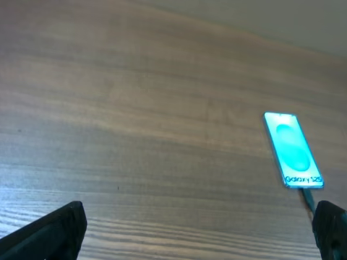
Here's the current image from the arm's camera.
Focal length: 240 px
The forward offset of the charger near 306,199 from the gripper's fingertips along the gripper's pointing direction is 0.192 m.
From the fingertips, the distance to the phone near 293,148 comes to 0.331 m.
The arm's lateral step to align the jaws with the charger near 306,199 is 0.155 m right.
